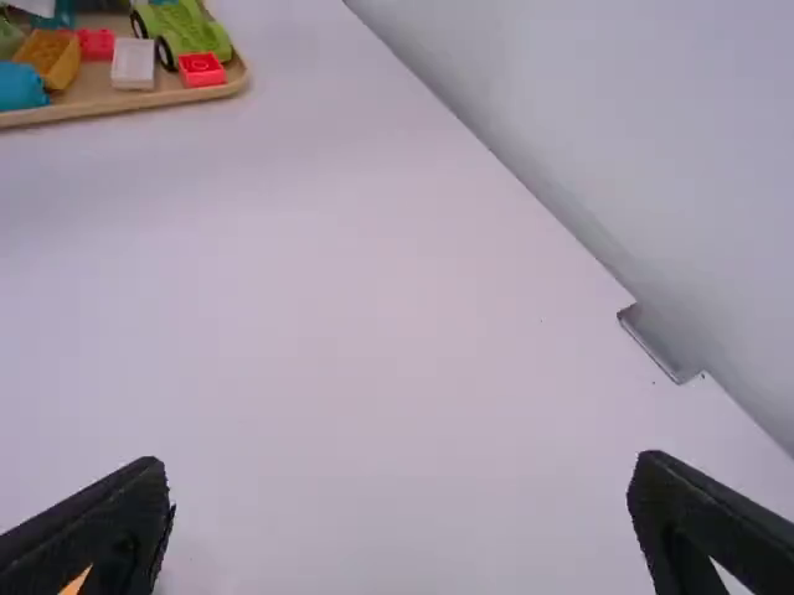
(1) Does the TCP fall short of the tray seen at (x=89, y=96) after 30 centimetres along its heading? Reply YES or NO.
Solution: YES
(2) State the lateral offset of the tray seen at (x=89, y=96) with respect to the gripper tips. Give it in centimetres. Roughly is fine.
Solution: left 26
